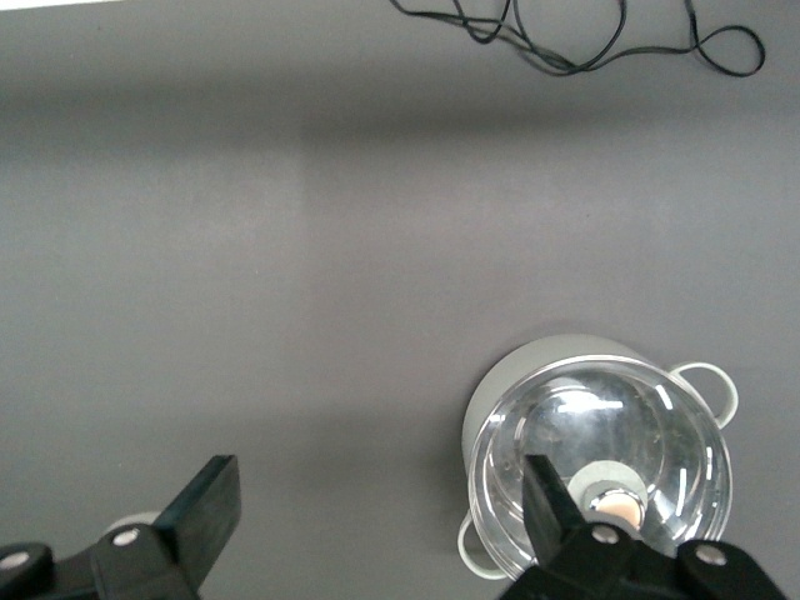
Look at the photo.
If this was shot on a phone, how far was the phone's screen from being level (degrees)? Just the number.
6
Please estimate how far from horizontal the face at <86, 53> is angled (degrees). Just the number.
0
